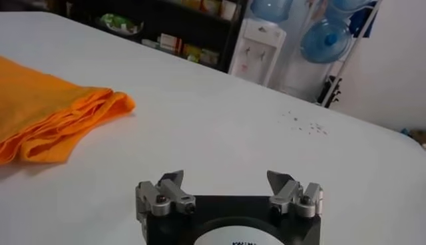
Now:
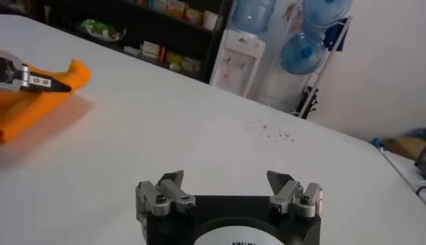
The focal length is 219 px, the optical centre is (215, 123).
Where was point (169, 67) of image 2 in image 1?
[187, 58]
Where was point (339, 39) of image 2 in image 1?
[367, 25]
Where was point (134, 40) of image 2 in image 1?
[152, 33]
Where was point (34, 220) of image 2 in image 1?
[87, 213]
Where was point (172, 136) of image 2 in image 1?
[205, 130]
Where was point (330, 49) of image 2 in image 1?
[356, 36]
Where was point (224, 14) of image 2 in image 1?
[243, 3]
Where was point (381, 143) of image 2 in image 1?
[409, 134]
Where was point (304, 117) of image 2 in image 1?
[327, 108]
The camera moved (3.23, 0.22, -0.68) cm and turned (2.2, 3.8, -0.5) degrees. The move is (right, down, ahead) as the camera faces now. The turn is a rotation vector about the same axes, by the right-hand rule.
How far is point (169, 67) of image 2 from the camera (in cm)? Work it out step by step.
Same point in image 1: (187, 58)
Lens distortion: small
Corrected for the turn = (187, 58) rotated by (-2.2, -3.8, 0.5) degrees = (173, 66)
Disparity in x = 173 − 169 = 4 px, too small to triangulate
Depth by eye ≈ 177.4 cm
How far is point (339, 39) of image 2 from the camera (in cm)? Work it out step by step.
Same point in image 1: (367, 25)
Lens distortion: small
Corrected for the turn = (367, 25) rotated by (-2.2, -3.8, 0.5) degrees = (345, 40)
Disparity in x = 345 − 339 = 6 px, too small to triangulate
Depth by eye ≈ 135.9 cm
